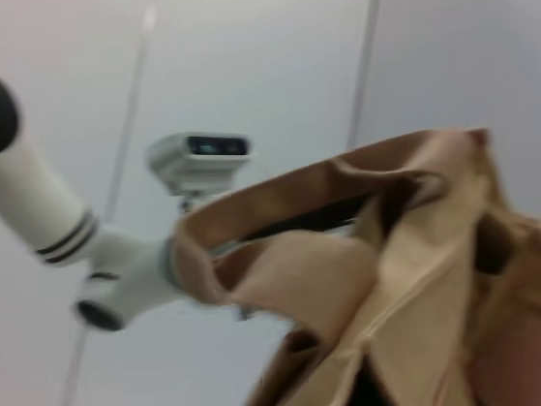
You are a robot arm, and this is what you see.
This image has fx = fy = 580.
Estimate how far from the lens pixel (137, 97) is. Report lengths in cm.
89 centimeters
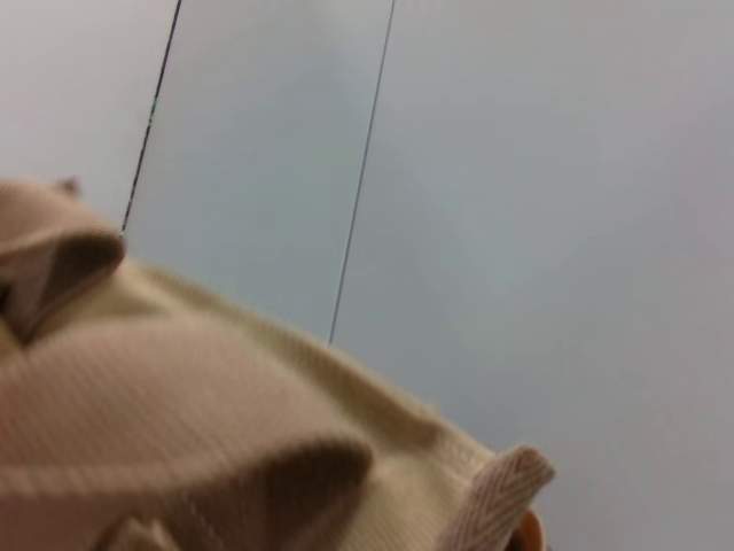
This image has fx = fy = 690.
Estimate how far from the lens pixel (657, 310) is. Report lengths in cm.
43 centimeters
